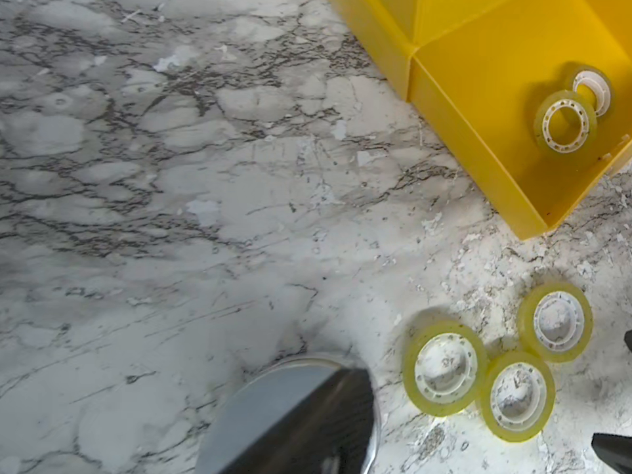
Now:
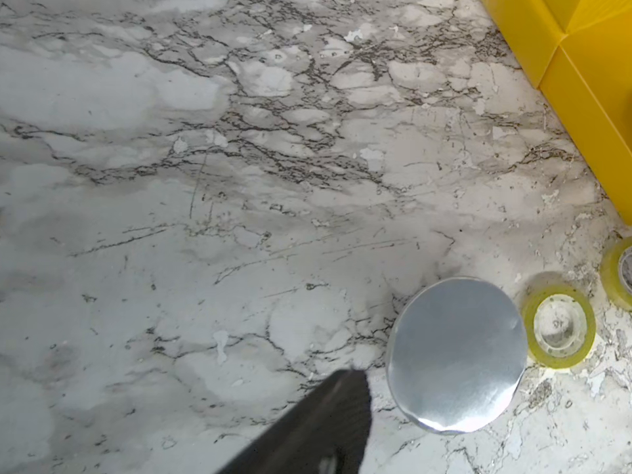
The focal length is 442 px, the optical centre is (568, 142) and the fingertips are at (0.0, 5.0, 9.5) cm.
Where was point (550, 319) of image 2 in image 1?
[439, 358]
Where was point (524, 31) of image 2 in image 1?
[378, 39]
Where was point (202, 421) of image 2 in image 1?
out of view
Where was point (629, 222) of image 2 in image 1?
[523, 236]
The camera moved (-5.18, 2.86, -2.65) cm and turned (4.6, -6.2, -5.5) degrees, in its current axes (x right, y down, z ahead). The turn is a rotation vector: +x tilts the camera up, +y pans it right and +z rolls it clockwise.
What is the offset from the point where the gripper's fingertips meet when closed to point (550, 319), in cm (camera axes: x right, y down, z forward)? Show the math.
Same point in image 1: (439, 358)
Lens distortion: small
Corrected for the turn = (439, 358) rotated by (-4.6, 6.2, 5.5) degrees = (463, 385)
Parallax in x = 463 - 550 = -87 px
Pixels from centre = 463 - 568 = -105 px
Depth = (focal length * move right - pixels from centre * move ahead) / parallax = (442 * (-5.18) - (-105) * (-2.65)) / (-87) = (-2289.56 - 278.25) / (-87) = -2567.81 / (-87) = 29.5 cm
Right of the camera: about -1.2 cm
Down from the camera: about 11.1 cm
From the fingertips = (right, down, depth) - fingertips = (-1.2, 11.1, 29.5) - (0.0, 5.0, 9.5) = (-1.2, 6.1, 20.0) cm
Would closing now pinch that exact spot? no
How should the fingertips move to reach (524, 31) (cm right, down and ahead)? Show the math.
Same point in image 1: (378, 39)
Lens distortion: small
Corrected for the turn = (378, 39) rotated by (-4.6, 6.2, 5.5) degrees = (443, 64)
Parallax in x = 443 - 524 = -81 px
Pixels from centre = 443 - 568 = -125 px
Depth = (focal length * move right - pixels from centre * move ahead) / parallax = (442 * (-5.18) - (-125) * (-2.65)) / (-81) = (-2289.56 - 331.25) / (-81) = -2620.81 / (-81) = 32.4 cm
Right of the camera: about -3.2 cm
Down from the camera: about -7.6 cm
From the fingertips = (right, down, depth) - fingertips = (-3.2, -7.6, 32.4) - (0.0, 5.0, 9.5) = (-3.2, -12.6, 22.9) cm
Would closing now pinch that exact spot? no
